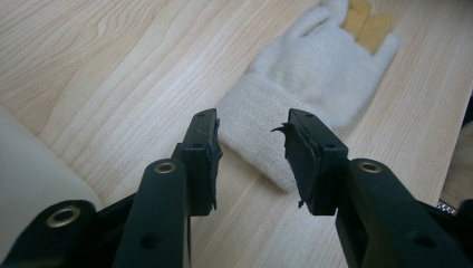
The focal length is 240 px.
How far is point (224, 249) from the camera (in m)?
0.137
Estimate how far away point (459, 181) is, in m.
0.183
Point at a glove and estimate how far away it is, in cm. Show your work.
Location: (314, 74)
Endpoints: (263, 50), (352, 124)
Span in the image = √((352 - 263)² + (124 - 50)²) = 116 px
Physical span ≈ 8.9 cm
Distance from the camera = focal length × physical span / span in the image = 240 × 8.9 / 116 = 18.4 cm
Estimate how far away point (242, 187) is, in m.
0.153
